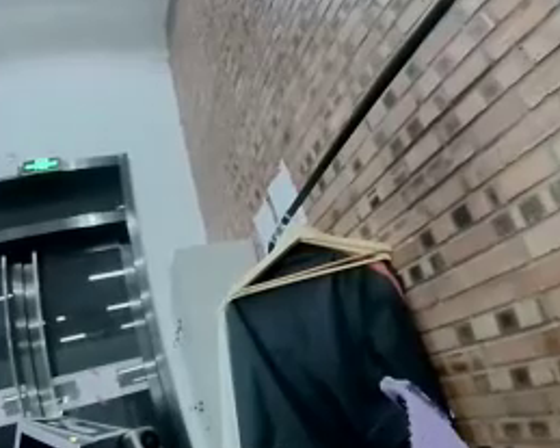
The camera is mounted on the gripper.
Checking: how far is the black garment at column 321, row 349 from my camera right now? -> It's 0.74 meters away.
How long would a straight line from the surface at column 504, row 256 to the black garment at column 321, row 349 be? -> About 0.46 meters, straight-line.
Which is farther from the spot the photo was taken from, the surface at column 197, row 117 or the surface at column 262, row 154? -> It's the surface at column 197, row 117.
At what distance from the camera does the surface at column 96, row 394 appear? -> It's 1.93 meters away.
